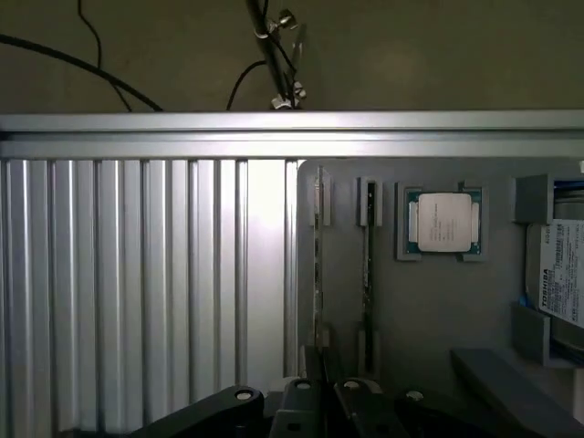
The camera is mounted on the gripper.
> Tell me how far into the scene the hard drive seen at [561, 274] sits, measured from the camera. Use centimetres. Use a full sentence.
Along the camera's viewing axis, the hard drive seen at [561, 274] is 22.2cm out.
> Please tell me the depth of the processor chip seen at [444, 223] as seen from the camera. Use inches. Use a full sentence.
The depth of the processor chip seen at [444, 223] is 10.1in.
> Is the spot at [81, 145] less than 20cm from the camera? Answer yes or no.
no
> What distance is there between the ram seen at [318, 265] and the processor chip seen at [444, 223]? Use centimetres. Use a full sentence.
The segment joining the ram seen at [318, 265] and the processor chip seen at [444, 223] has a length of 9.6cm.
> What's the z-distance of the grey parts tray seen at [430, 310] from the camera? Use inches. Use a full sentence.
The grey parts tray seen at [430, 310] has a depth from the camera of 10.7in.
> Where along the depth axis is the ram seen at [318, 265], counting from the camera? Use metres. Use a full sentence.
From the lens, the ram seen at [318, 265] is about 0.276m away.
